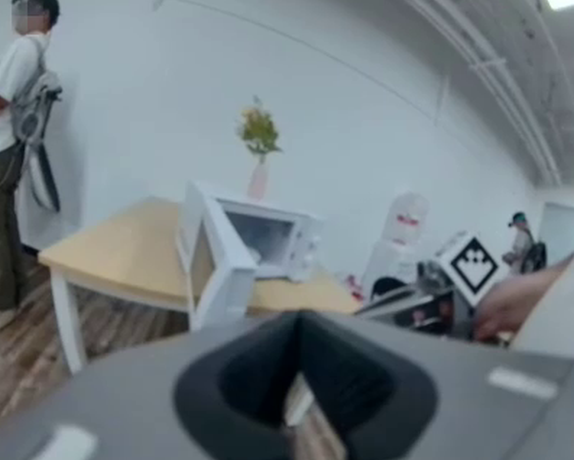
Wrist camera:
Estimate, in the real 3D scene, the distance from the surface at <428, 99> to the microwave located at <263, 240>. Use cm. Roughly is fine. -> 219 centimeters
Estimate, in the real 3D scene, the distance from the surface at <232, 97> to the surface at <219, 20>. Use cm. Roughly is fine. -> 60 centimeters
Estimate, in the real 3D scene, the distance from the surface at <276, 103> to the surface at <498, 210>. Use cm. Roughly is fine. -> 374 centimeters
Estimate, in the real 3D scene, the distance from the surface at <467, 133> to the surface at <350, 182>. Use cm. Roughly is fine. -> 187 centimeters
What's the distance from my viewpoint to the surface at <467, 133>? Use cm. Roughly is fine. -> 201 centimeters
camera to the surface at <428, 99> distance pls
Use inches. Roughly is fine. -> 67 inches
